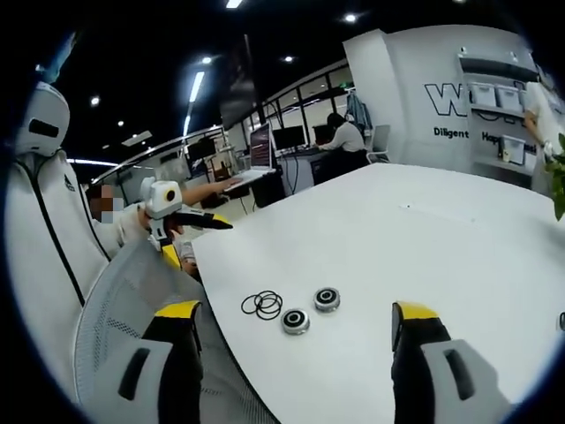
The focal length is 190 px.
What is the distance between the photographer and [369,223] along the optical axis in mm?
472

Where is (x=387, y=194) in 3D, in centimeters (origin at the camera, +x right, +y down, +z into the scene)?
(35.4, -8.3, 62.1)

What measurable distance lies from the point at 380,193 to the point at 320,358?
61.4cm

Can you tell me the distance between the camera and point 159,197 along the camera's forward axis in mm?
287

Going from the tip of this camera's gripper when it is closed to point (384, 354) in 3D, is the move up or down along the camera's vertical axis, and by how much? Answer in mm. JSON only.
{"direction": "down", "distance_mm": 113}

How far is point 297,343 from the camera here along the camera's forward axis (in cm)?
22.1

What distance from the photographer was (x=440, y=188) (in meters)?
0.565

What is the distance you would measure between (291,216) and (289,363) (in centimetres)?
47.2

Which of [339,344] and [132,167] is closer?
[339,344]

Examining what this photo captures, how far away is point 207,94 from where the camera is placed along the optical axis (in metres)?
3.314

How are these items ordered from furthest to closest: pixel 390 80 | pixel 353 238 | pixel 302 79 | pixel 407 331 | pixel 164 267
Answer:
pixel 302 79 → pixel 390 80 → pixel 353 238 → pixel 164 267 → pixel 407 331

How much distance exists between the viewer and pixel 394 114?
1913 millimetres

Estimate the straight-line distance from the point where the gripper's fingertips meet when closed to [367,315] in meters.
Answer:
0.177

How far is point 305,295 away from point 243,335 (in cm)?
12.7

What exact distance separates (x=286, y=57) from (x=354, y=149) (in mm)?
2495

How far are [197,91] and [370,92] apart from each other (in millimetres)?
2915

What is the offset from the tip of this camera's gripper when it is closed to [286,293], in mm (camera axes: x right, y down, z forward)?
(-11, 76, 194)

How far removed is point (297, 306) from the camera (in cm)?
28.5

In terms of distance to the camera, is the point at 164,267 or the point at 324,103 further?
the point at 324,103

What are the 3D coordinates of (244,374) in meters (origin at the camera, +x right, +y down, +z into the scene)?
(-0.064, 0.218, 0.185)

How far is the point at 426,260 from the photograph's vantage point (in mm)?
292

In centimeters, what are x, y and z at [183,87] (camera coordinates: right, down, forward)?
(-210.9, -256.2, 255.5)

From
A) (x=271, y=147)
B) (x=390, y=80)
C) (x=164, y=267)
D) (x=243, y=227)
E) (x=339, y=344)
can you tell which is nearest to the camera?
(x=339, y=344)

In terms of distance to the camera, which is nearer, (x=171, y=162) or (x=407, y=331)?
(x=407, y=331)

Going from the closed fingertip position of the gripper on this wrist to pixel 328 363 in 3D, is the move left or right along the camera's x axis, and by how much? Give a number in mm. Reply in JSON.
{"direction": "right", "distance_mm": 45}

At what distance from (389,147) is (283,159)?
1.462m

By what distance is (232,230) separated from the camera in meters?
0.624
